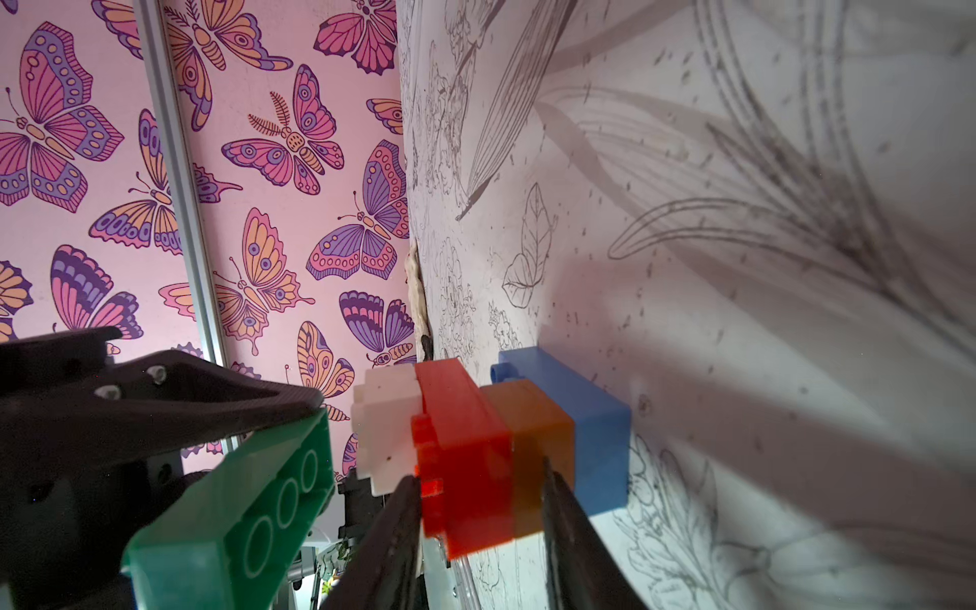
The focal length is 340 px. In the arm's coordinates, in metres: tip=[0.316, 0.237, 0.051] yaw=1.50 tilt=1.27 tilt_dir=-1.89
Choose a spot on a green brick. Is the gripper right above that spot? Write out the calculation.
Green brick: at (211, 557)
Spot straight below the gripper: (482, 494)
Error right in the picture: about 0.002 m
Error up in the picture: about 0.001 m
Picture right, in the arm's axes = (cos(yaw), sin(yaw)) = (cos(1.50), sin(1.50)) = (0.071, 0.997)
Picture up, in the arm's axes = (-sin(yaw), cos(yaw)) = (-0.997, 0.071)
Move = error right * picture right + error up * picture up = 0.002 * (0.071, 0.997) + 0.001 * (-0.997, 0.071) = (-0.001, 0.002) m
Goal = tip + move = (0.316, 0.237) + (-0.001, 0.002) = (0.315, 0.239) m
Distance to move = sqrt((-0.001)^2 + 0.002^2) = 0.002 m
Lined up (within 0.02 m)? 0.002 < 0.02, so yes
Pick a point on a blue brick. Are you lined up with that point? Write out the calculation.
Blue brick: at (601, 416)
Spot straight below the gripper: (482, 494)
Error right in the picture: about 0.002 m
Error up in the picture: about 0.016 m
Picture right, in the arm's axes = (cos(yaw), sin(yaw)) = (cos(1.50), sin(1.50)) = (0.071, 0.997)
Picture up, in the arm's axes = (-sin(yaw), cos(yaw)) = (-0.997, 0.071)
Move = error right * picture right + error up * picture up = 0.002 * (0.071, 0.997) + 0.016 * (-0.997, 0.071) = (-0.016, 0.003) m
Goal = tip + move = (0.316, 0.237) + (-0.016, 0.003) = (0.300, 0.240) m
Distance to move = sqrt((-0.016)^2 + 0.003^2) = 0.016 m
Lined up (within 0.02 m)? 0.016 < 0.02, so yes
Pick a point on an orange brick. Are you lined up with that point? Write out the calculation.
Orange brick: at (540, 424)
Spot straight below the gripper: (482, 494)
Error right in the picture: about 0.001 m
Error up in the picture: about 0.016 m
Picture right, in the arm's axes = (cos(yaw), sin(yaw)) = (cos(1.50), sin(1.50)) = (0.071, 0.997)
Picture up, in the arm's axes = (-sin(yaw), cos(yaw)) = (-0.997, 0.071)
Move = error right * picture right + error up * picture up = 0.001 * (0.071, 0.997) + 0.016 * (-0.997, 0.071) = (-0.016, 0.002) m
Goal = tip + move = (0.316, 0.237) + (-0.016, 0.002) = (0.300, 0.239) m
Distance to move = sqrt((-0.016)^2 + 0.002^2) = 0.016 m
Lined up (within 0.02 m)? 0.016 < 0.02, so yes
